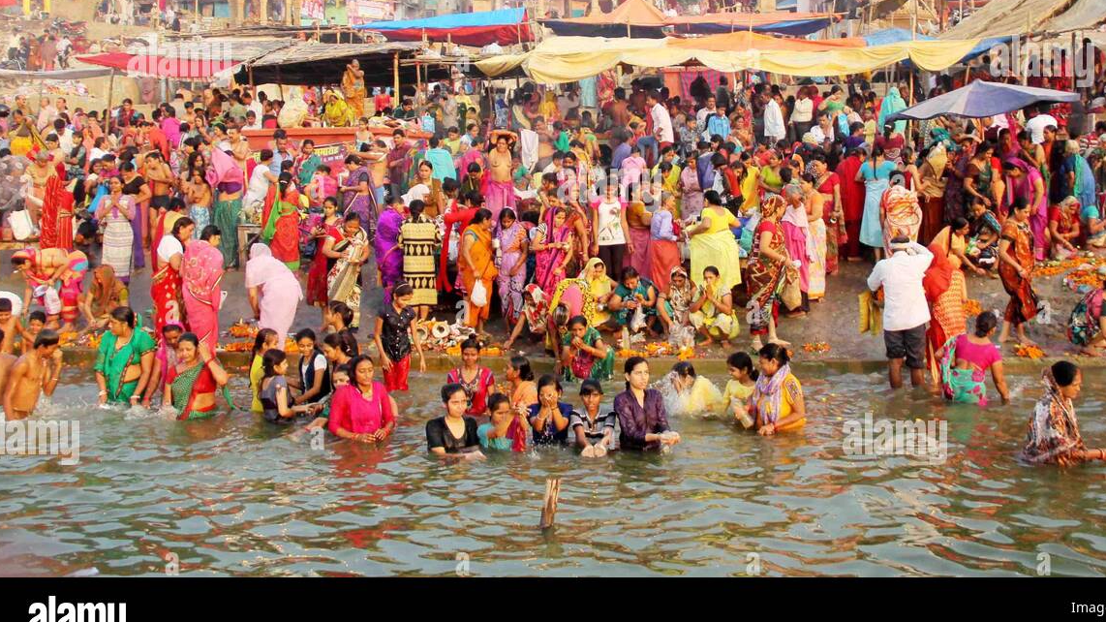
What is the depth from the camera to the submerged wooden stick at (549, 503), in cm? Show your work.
Edge pixels: (554, 476), (545, 531)
True span parallel to the image plane ~ 34.0 cm
Span in the image = sqrt((554 - 545)**2 + (531 - 476)**2) = 56 px
Focal length ~ 1170 px
Distance from the camera = focal length * true span / span in the image = 1170 * 34.0 / 56 = 710.4 cm
